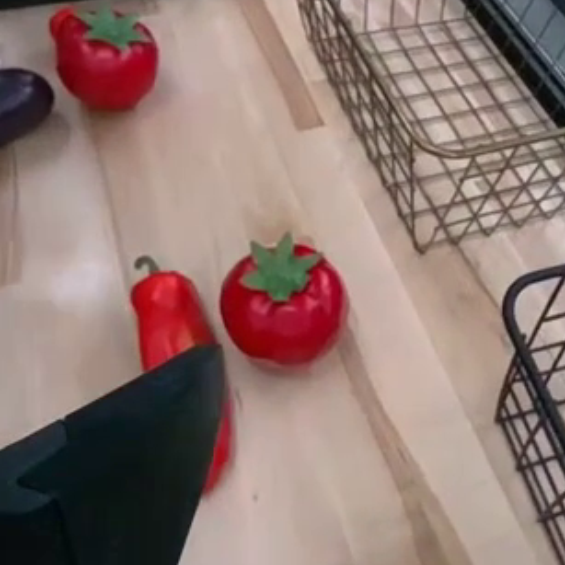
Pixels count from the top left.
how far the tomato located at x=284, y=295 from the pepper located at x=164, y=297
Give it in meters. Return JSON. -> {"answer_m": 0.074}
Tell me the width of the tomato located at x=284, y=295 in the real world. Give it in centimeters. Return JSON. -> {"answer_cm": 6.5}
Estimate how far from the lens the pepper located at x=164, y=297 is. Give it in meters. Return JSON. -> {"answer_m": 0.330}
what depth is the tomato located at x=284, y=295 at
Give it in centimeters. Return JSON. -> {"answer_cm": 30.5}
